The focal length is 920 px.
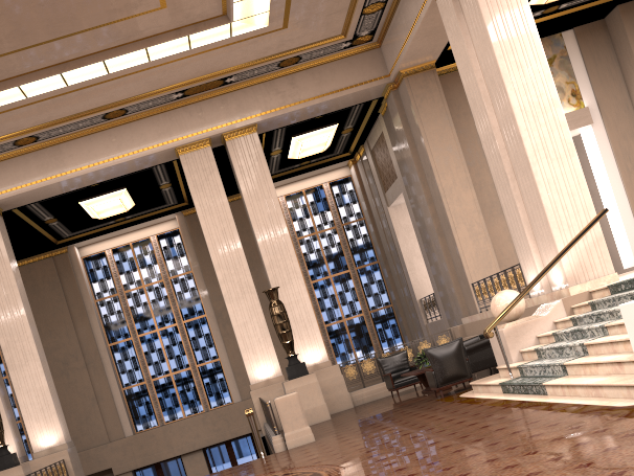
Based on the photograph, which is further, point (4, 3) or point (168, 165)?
point (168, 165)

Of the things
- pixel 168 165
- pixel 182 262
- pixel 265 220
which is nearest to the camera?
pixel 265 220

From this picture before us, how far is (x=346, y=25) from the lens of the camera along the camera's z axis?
1887cm

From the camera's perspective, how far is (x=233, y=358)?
25.9 metres

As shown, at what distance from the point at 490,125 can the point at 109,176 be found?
8.99 meters

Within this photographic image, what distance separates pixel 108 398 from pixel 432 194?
11.3 metres

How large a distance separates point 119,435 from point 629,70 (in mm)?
15847

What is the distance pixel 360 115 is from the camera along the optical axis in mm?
22980

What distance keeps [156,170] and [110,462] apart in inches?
339

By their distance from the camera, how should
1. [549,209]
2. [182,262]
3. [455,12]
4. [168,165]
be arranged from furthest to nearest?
[182,262]
[168,165]
[455,12]
[549,209]

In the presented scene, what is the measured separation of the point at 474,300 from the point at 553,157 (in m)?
5.97

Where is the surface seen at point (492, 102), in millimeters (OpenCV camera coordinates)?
(2702, -2072, 14849)

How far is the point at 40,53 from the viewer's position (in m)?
15.7

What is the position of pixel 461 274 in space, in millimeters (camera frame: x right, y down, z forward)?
(3021, 783, 19518)

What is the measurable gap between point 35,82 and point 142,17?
2.37 m

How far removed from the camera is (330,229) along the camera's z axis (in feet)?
89.6

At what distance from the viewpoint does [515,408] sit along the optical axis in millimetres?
10325

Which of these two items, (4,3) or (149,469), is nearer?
(4,3)

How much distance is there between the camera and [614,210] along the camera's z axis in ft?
67.7

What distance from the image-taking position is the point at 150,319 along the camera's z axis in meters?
26.5

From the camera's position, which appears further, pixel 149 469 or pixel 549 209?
pixel 149 469

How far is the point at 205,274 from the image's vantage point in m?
26.2

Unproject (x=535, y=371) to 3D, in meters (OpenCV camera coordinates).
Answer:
(2.79, 1.72, 11.83)
